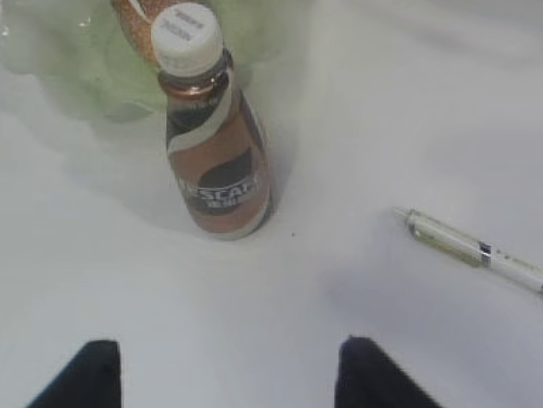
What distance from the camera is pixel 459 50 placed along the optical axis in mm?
492

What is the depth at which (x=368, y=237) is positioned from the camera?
428 millimetres

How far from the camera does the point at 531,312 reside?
0.397m

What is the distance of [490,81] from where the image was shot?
0.476m

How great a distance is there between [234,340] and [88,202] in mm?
142

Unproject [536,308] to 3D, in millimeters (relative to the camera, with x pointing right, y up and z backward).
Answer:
(145, -57, -398)

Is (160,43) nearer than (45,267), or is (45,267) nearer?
(160,43)

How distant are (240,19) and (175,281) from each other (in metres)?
0.210

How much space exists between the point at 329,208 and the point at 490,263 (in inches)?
3.87

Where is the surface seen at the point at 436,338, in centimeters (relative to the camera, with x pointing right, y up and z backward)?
(9.1, -7.4, -39.4)

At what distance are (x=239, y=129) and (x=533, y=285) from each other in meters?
0.186

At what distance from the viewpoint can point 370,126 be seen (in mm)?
469

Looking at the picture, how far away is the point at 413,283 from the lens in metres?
0.412

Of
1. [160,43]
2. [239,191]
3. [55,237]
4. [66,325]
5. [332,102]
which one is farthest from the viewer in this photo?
[332,102]

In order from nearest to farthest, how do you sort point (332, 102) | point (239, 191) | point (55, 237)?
point (239, 191) → point (55, 237) → point (332, 102)

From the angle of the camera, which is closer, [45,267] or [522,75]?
[45,267]

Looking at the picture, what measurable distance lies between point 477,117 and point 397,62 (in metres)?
0.069

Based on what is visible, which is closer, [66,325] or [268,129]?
[66,325]

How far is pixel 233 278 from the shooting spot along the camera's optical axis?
0.423 meters

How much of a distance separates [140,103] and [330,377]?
0.679 ft

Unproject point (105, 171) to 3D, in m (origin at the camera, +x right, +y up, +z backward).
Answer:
(-0.115, 0.022, -0.472)

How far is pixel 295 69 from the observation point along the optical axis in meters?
0.499

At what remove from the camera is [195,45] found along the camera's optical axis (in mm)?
304
